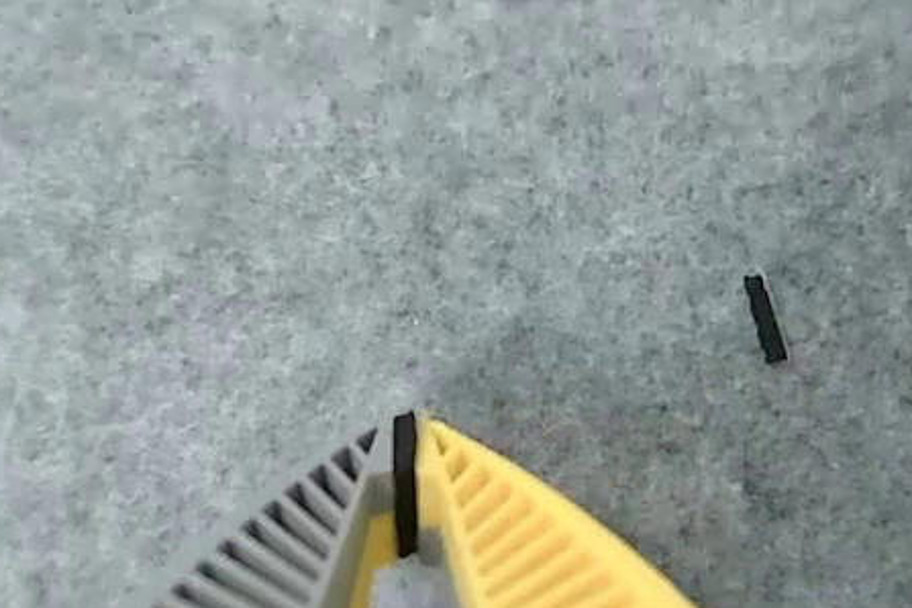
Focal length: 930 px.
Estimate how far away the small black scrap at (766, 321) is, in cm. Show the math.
Physical size ≈ 1.3 cm
Edge pixels: (752, 271), (778, 361)
Size in the image = √((778 − 752)² + (361 − 271)²) = 94 px
Depth = focal length × physical size / size in the image = 930 × 1.3 / 94 = 12.9 cm
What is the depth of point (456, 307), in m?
0.135
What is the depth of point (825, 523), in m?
0.129
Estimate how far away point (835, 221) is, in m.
0.132
